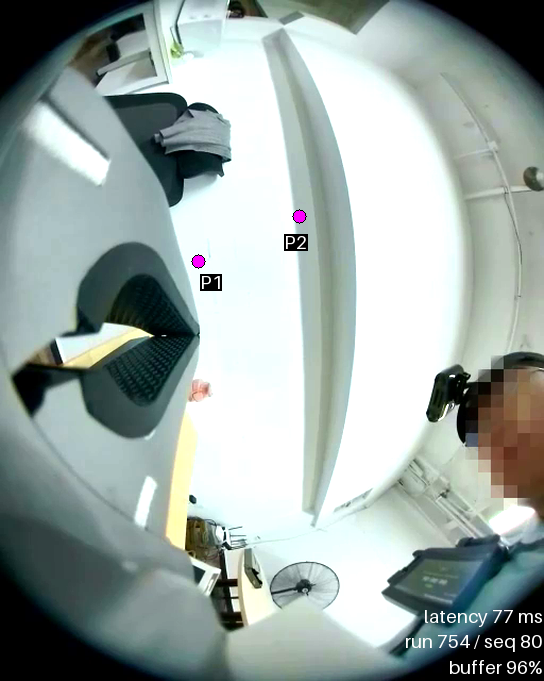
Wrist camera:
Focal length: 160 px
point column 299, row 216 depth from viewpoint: 0.564 m
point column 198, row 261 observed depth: 0.531 m
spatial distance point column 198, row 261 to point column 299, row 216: 0.445 m
